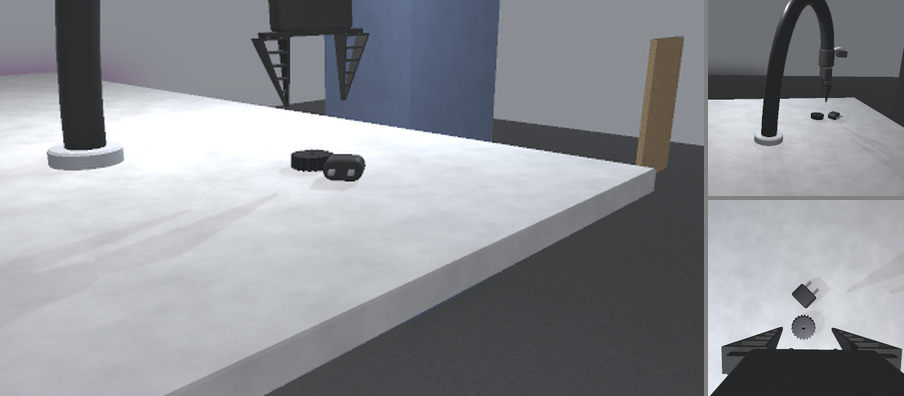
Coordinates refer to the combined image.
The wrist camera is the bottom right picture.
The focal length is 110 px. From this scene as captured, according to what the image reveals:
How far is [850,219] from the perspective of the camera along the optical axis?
24.3 cm

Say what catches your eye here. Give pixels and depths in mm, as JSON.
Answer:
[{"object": "charger", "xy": [804, 295], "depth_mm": 220}, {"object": "gear", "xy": [803, 330], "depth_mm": 230}]

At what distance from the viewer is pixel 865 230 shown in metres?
0.245

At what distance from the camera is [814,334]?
9.75 inches

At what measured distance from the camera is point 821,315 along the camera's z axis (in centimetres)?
24.7

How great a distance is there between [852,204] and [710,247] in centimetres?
32.7

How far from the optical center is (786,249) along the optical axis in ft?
0.790

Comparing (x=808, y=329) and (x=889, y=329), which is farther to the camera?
(x=889, y=329)

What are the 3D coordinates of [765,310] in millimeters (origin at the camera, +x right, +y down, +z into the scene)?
(-92, 28, 243)

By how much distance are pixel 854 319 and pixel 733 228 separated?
0.337 m

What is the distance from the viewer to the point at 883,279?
0.249 m

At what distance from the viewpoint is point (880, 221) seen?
0.246m

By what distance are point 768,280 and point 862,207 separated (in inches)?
10.30

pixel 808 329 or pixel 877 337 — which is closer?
pixel 808 329

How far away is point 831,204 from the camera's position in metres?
0.241

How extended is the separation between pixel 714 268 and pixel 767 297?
0.446 ft

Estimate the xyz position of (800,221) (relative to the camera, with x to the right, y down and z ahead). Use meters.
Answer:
(-0.012, -0.168, 0.240)
